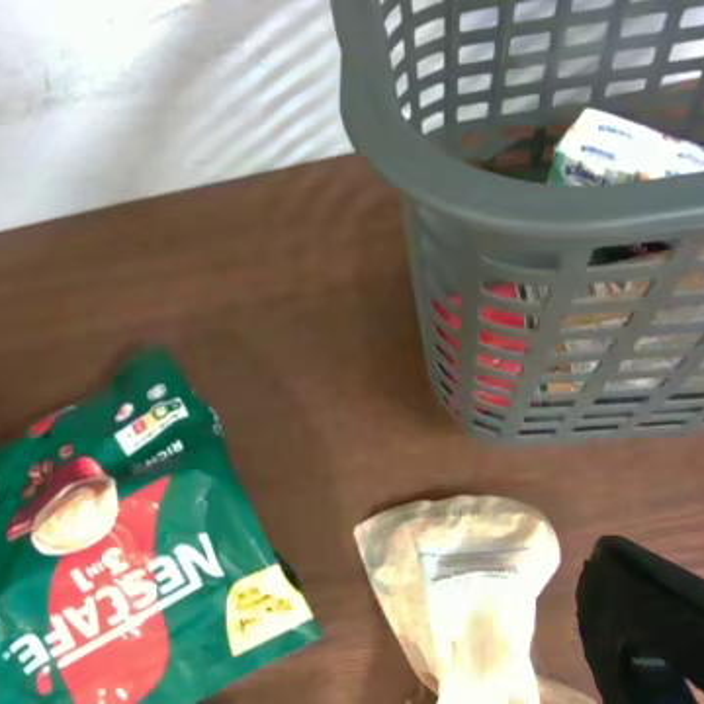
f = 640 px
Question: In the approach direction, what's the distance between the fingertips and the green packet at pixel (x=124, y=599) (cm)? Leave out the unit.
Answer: 19.6

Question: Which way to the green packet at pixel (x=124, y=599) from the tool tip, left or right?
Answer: left

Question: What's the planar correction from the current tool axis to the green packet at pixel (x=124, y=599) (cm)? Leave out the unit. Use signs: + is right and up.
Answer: -8.7, -21.8

